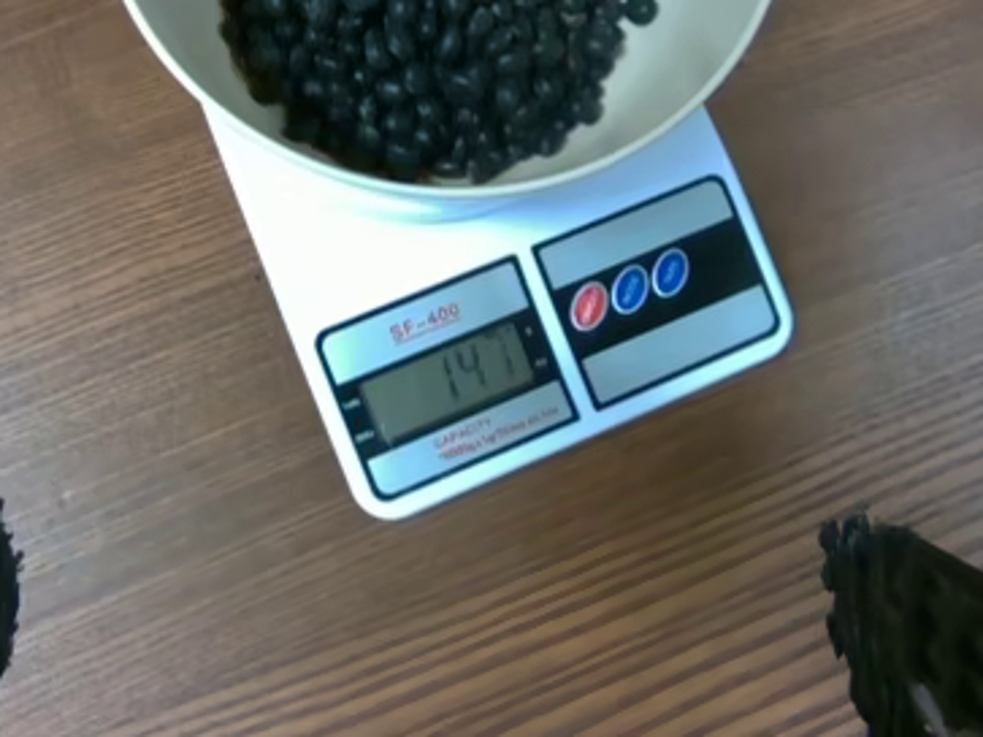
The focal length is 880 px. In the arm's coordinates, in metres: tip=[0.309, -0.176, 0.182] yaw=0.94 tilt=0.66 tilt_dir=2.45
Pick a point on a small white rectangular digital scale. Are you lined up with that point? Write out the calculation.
Small white rectangular digital scale: at (515, 326)
Going straight down, the gripper lands at: (414, 479)
Gap right in the picture ≈ 0.032 m
Gap up in the picture ≈ 0.047 m
Picture right, in the arm's axes = (cos(yaw), sin(yaw)) = (cos(0.94), sin(0.94)) = (0.590, 0.808)
Picture up, in the arm's axes = (-sin(yaw), cos(yaw)) = (-0.808, 0.590)
Move = gap right · picture right + gap up · picture up = 0.032 · (0.590, 0.808) + 0.047 · (-0.808, 0.590) = (-0.019, 0.054) m
Target = tip + move = (0.309, -0.176) + (-0.019, 0.054) = (0.290, -0.122) m
Distance to move = √((-0.019)² + 0.054²) = 0.057 m
Lined up (within 0.02 m)? 0.057 ≥ 0.02, so no
